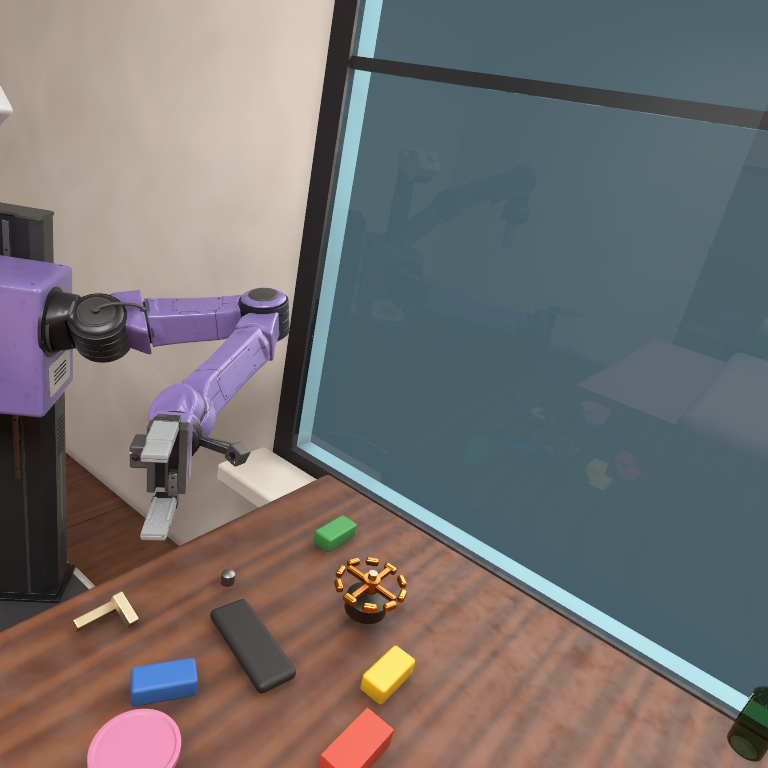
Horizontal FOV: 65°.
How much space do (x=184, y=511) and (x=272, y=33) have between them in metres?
1.446

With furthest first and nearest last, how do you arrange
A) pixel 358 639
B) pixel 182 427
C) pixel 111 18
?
1. pixel 111 18
2. pixel 358 639
3. pixel 182 427

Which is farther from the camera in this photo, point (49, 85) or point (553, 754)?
point (49, 85)

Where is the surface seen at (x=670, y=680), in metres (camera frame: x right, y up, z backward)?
(0.522, -0.540, -1.096)

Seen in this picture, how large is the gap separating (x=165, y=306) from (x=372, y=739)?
2.568ft

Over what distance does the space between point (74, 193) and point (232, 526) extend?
148.6 cm

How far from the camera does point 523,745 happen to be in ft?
2.666

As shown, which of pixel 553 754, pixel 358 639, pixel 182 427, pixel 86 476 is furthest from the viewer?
pixel 86 476

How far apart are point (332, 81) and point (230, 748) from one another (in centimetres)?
120.8

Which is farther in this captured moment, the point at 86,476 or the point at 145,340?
the point at 86,476

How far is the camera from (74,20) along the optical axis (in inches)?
71.66

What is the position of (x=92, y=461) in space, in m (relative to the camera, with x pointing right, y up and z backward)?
(-1.131, -0.301, -2.335)

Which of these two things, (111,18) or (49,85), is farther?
(49,85)

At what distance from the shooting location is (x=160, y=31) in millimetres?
1603

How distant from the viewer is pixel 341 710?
2.652ft

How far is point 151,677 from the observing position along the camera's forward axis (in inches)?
30.14

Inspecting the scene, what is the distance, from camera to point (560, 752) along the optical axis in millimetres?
814

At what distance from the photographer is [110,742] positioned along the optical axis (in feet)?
2.142

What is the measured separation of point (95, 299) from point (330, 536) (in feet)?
1.929

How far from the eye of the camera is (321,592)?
1002mm

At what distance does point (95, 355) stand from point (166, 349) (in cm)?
83.7

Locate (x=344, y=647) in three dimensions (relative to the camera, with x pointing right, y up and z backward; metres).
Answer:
(-0.059, -0.397, -0.906)

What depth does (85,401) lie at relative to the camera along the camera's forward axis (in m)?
2.270
